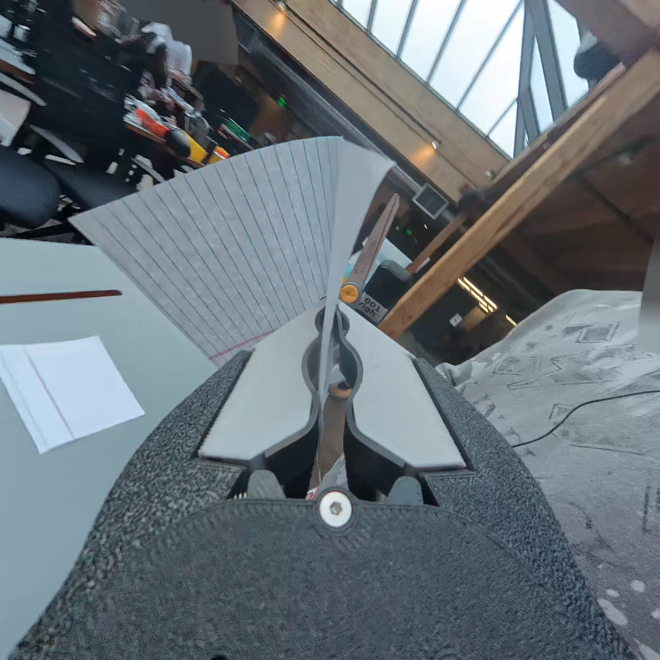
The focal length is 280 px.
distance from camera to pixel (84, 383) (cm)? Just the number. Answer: 45.9
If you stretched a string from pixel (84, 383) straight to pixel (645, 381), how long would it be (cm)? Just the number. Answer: 70.8
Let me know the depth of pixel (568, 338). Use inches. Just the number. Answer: 11.7
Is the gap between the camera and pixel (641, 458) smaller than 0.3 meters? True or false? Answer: True
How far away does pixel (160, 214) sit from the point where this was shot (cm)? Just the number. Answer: 14.3
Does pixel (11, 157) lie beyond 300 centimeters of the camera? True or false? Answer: False
